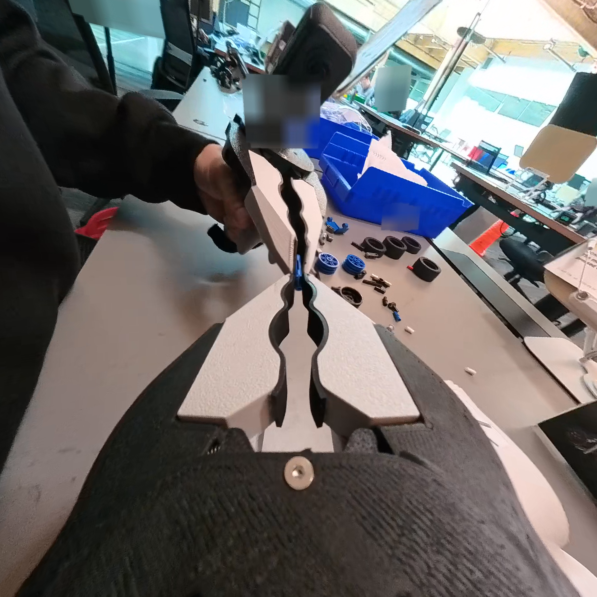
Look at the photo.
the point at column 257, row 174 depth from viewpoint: 173 mm.
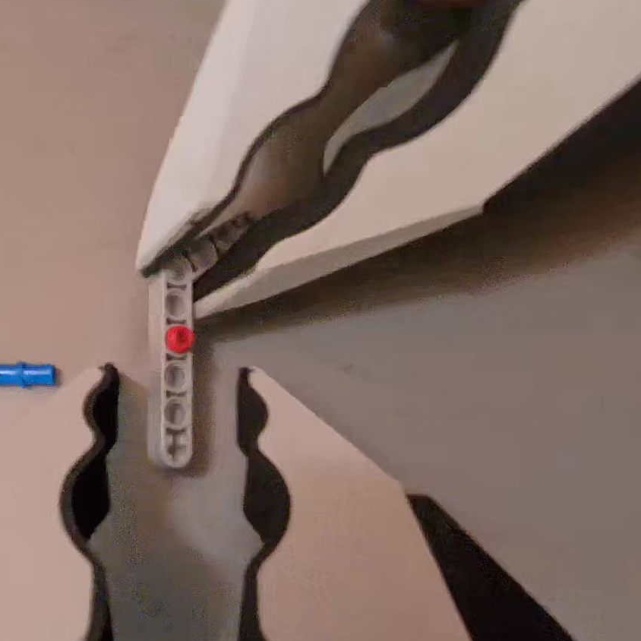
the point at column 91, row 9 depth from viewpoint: 185 mm.
